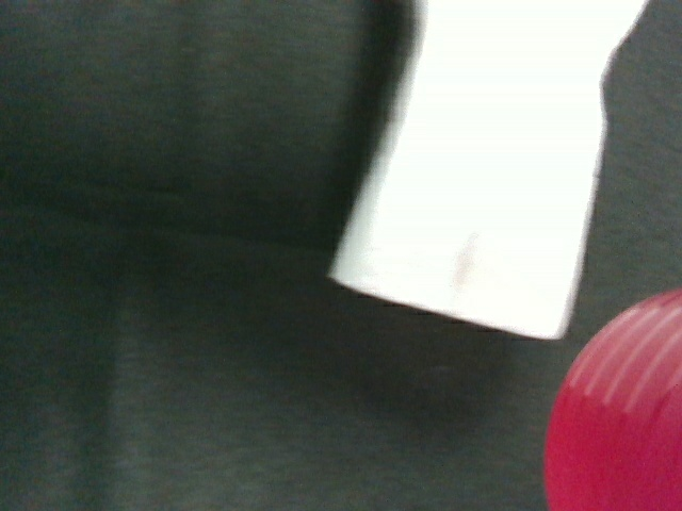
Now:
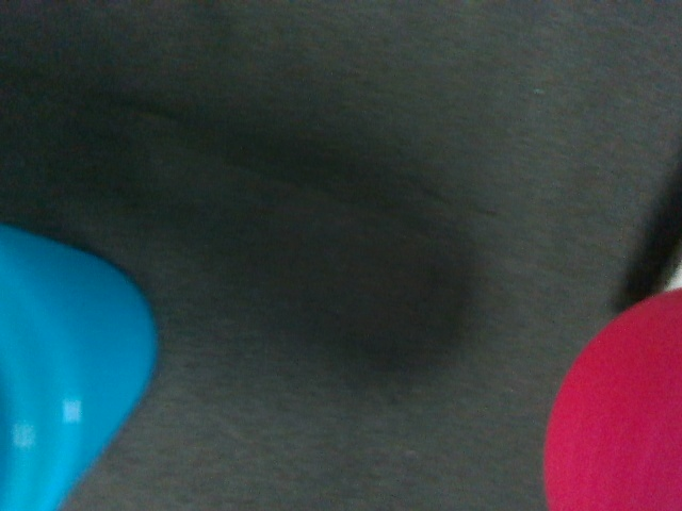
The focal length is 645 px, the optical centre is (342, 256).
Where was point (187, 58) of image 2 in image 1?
out of view
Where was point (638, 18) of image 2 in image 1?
out of view
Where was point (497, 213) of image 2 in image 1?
[169, 185]
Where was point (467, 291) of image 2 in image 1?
[153, 274]
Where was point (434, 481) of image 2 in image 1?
[154, 486]
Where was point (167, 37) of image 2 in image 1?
out of view
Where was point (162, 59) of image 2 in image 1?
out of view
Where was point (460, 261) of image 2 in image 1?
[140, 244]
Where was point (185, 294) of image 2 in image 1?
out of view
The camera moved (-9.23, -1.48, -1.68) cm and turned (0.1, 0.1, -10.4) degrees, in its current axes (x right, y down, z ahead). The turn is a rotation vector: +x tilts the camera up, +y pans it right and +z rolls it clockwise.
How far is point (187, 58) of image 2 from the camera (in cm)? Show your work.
Same point in image 1: out of view, so can't triangulate
Depth by eye ~ 20.1 cm
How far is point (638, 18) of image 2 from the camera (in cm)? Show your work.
Same point in image 1: out of view, so can't triangulate
Depth by eye ~ 19.9 cm
